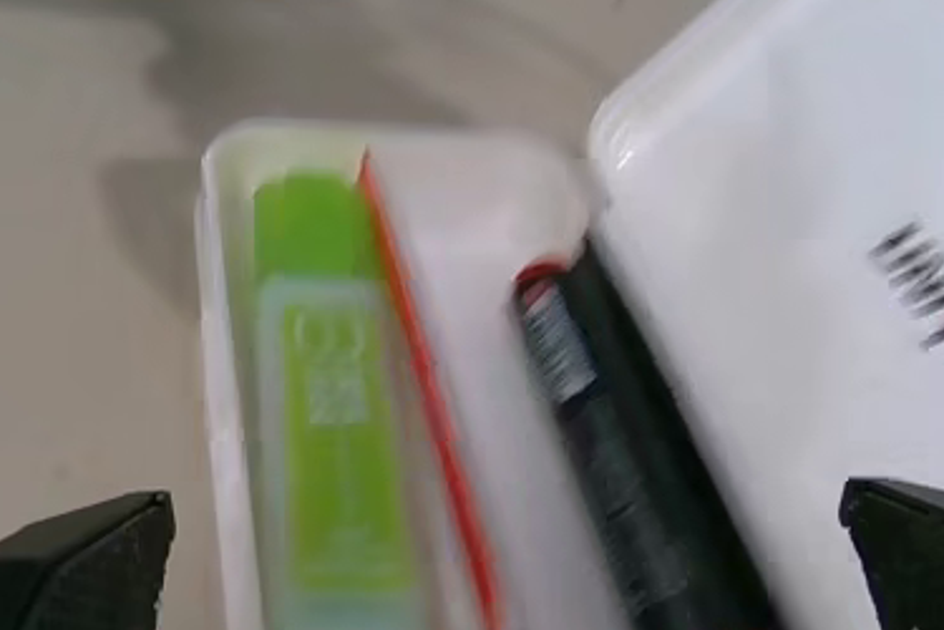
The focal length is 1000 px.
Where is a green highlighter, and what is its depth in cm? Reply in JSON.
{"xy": [331, 477], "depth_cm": 16.6}
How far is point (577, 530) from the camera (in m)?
0.19
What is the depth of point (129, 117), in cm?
25.7
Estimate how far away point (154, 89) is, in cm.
26.8
